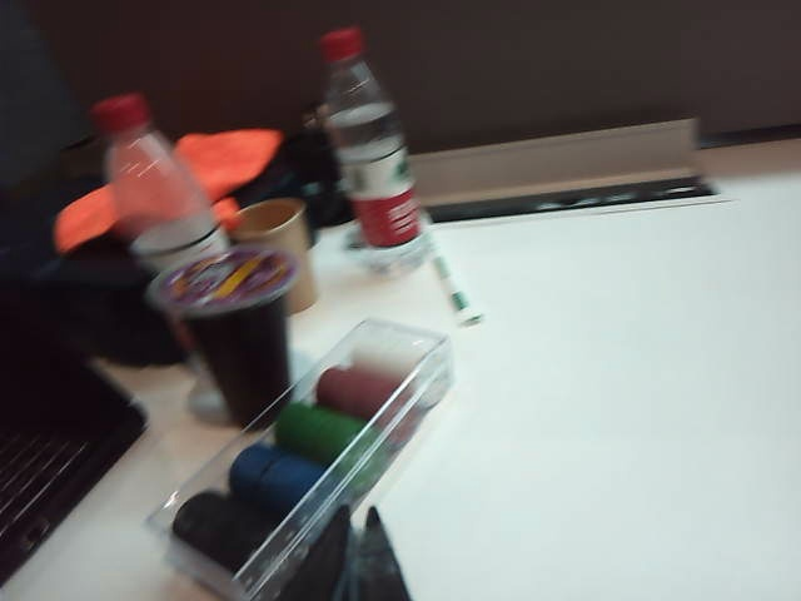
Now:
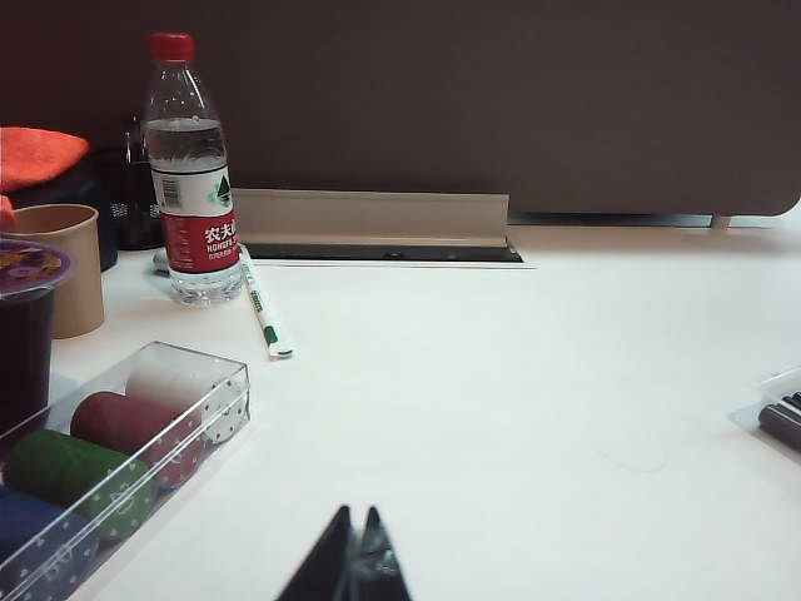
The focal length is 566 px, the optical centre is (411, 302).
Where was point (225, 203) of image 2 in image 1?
[405, 181]
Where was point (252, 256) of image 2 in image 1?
[432, 221]
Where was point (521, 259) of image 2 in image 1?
[711, 191]
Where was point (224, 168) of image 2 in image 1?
[401, 149]
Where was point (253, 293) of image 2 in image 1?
[437, 260]
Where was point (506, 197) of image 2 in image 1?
[695, 120]
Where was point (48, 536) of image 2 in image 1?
[318, 492]
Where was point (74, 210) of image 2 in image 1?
[284, 208]
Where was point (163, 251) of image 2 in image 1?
[354, 226]
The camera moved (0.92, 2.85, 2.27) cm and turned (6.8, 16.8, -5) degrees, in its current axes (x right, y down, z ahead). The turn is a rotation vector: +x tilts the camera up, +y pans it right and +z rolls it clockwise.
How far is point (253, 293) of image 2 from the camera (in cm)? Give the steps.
In image 1: (437, 260)
Lens distortion: small
Corrected for the turn = (437, 260) rotated by (-6.8, -16.8, 5) degrees = (269, 322)
Shift in y = 322 − 293 = 29 px
Pixels from centre = 322 − 302 = 20 px
Depth = (focal length × move down − pixels from centre × move ahead) ÷ shift = (566 × 2.85 − 20 × 2.27) ÷ 29 = (1613.1 − 45.4) ÷ 29 = 1567.7 ÷ 29 = 54.1 cm
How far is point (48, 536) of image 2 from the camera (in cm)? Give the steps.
In image 1: (318, 492)
Lens distortion: small
Corrected for the turn = (318, 492) rotated by (-6.8, -16.8, 5) degrees = (100, 578)
Shift in x = 100 − 48 = 52 px
Pixels from centre = 100 − 411 = -311 px
Depth = (focal length × move right − pixels from centre × move ahead) ÷ shift = (566 × 0.92 − (-311) × 2.27) ÷ 52 = (520.72 − (-705.97)) ÷ 52 = 1226.69 ÷ 52 = 23.6 cm
